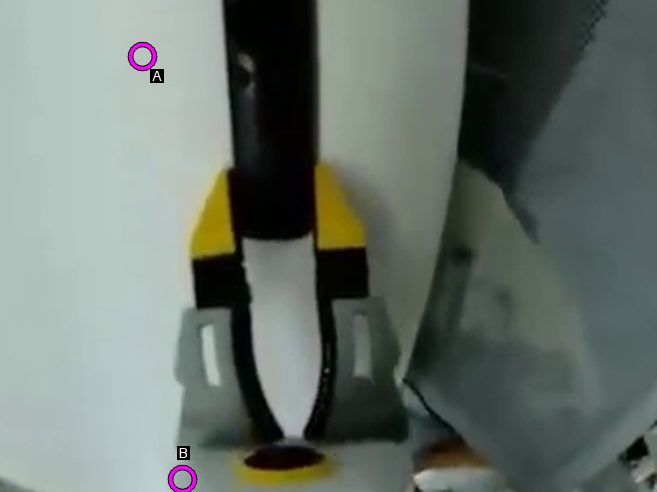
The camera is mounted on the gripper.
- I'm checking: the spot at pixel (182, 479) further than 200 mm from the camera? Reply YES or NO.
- NO.
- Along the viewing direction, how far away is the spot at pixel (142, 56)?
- Looks like 161 mm.
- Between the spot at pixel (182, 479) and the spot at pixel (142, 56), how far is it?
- Just about 179 mm.
